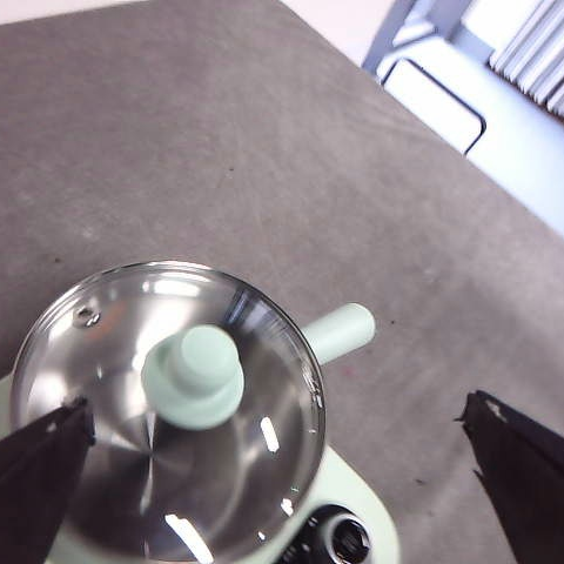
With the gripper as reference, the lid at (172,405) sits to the left.
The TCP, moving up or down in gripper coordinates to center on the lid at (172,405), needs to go 0.066 meters down.
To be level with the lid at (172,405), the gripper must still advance 0.102 meters.
